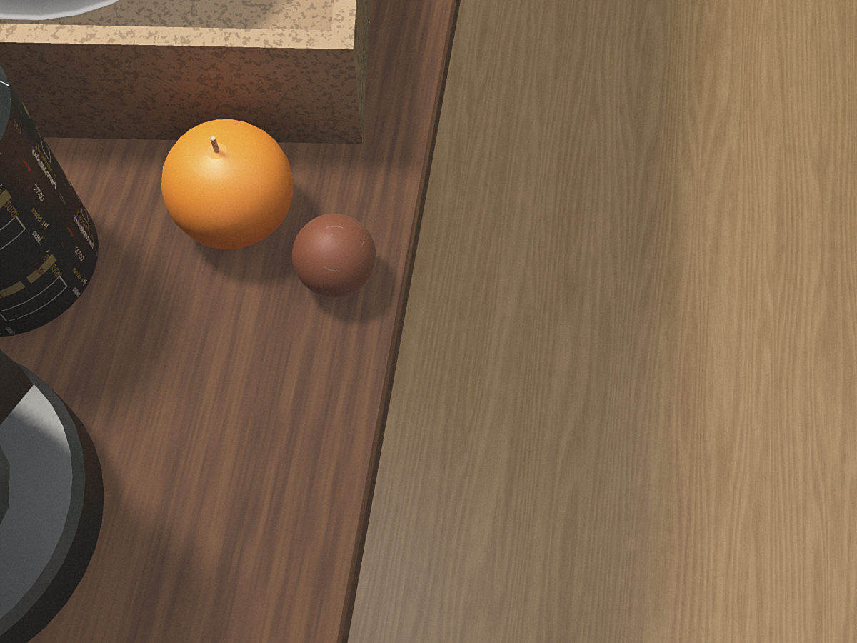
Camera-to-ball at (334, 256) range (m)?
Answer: I'd estimate 0.454 m.
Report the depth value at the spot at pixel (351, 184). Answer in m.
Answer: I'd estimate 0.514 m.
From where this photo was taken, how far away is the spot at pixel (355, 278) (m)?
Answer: Close to 0.462 m.
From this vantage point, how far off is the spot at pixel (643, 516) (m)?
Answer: 1.054 m from the camera.
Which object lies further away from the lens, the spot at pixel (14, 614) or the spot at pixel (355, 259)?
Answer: The spot at pixel (355, 259) lies farther out.
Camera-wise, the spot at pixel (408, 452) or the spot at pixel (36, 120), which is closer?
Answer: It looks like the spot at pixel (36, 120) is nearer.
